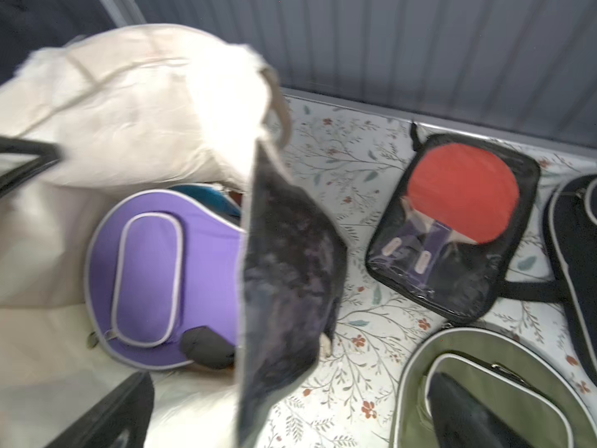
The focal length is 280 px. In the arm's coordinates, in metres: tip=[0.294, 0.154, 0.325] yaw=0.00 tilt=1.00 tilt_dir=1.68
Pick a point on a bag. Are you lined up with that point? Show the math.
Bag: at (463, 282)
Spot straight below the gripper: (335, 403)
Gap right in the picture ≈ 0.177 m
Gap up in the picture ≈ 0.130 m
Picture right, in the arm's axes = (cos(yaw), sin(yaw)) = (cos(0.00), sin(0.00)) = (1.000, 0.000)
Picture up, in the arm's axes = (-sin(yaw), cos(yaw)) = (0.000, 1.000)
Move = gap right · picture right + gap up · picture up = 0.177 · (1.000, 0.000) + 0.130 · (0.000, 1.000) = (0.177, 0.130) m
Target = tip + move = (0.294, 0.154) + (0.177, 0.130) = (0.471, 0.284) m
Distance to move = √(0.177² + 0.130²) = 0.220 m
Lined up (within 0.02 m)? 0.220 ≥ 0.02, so no
